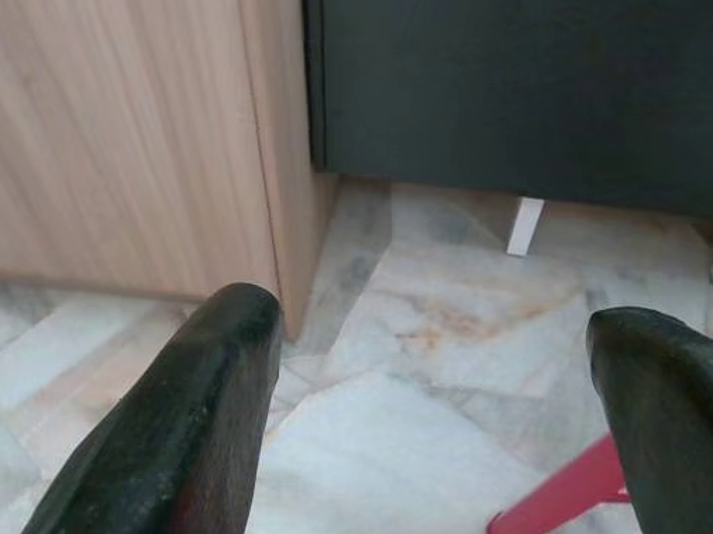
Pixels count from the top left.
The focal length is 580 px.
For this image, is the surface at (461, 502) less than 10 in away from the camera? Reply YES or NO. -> NO
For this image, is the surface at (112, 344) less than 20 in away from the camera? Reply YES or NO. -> NO
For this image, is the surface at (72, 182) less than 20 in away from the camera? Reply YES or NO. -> NO
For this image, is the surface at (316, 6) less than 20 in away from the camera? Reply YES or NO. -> NO
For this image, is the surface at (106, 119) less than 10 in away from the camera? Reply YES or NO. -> NO
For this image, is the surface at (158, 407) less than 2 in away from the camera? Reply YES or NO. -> NO
